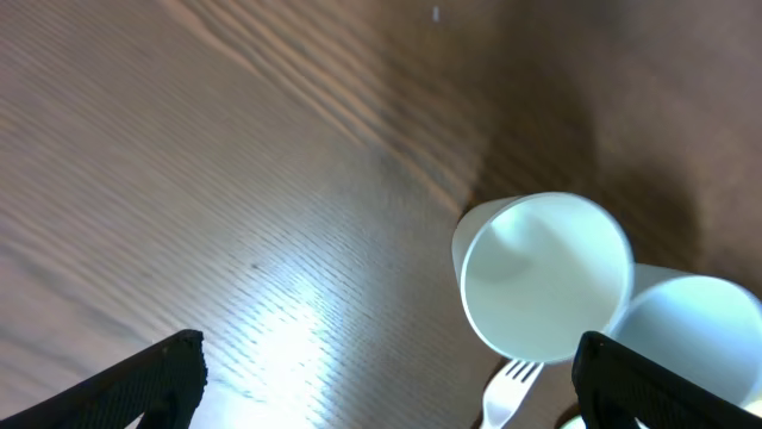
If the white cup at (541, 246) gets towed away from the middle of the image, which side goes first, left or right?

right

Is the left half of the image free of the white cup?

yes

